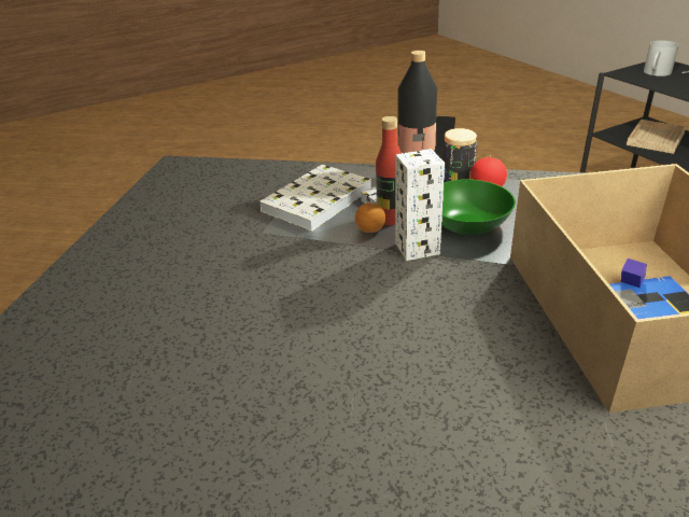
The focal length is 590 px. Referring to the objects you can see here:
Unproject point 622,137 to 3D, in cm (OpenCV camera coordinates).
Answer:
(97.8, -42.6, 207.8)

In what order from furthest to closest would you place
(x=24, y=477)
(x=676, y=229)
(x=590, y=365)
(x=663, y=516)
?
1. (x=676, y=229)
2. (x=590, y=365)
3. (x=24, y=477)
4. (x=663, y=516)

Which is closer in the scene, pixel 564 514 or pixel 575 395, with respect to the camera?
pixel 564 514

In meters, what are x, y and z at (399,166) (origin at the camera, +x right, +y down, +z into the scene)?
(0.103, -0.172, 1.106)

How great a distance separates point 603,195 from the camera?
3.648 ft

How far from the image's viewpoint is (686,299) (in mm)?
1018

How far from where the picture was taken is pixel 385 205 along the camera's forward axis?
126.7cm

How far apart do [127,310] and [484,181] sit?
788 millimetres

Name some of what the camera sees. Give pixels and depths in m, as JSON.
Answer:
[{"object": "book", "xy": [314, 197], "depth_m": 1.355}, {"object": "bowl", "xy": [475, 206], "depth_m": 1.316}, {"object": "bottle", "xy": [417, 107], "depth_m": 1.306}, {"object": "block", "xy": [633, 273], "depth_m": 1.029}]

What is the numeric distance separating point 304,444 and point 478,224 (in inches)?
22.69

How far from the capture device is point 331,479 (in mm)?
778

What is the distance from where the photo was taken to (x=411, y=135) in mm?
1345

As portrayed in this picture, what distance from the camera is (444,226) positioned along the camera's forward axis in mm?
1239

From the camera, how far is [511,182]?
1.428m

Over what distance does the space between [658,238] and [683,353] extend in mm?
447

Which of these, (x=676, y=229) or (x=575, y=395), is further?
(x=676, y=229)

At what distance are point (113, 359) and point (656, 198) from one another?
103.0 centimetres

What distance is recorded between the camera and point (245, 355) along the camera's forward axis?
0.978 metres
